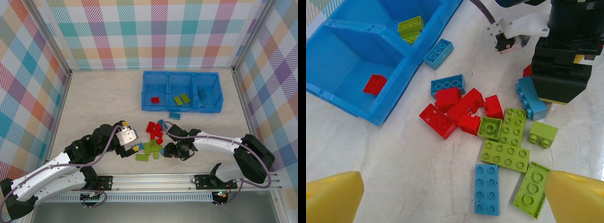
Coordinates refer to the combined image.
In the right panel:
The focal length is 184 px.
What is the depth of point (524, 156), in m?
0.25
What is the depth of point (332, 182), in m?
0.08
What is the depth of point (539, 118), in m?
0.28
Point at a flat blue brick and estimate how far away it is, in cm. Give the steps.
Location: (487, 189)
Edges: (475, 190), (498, 190)
Size in pixels = 498 - 475 = 23 px
Actual size ~ 3.2 cm
Depth = focal length * actual size / size in pixels = 184 * 3.2 / 23 = 25.6 cm
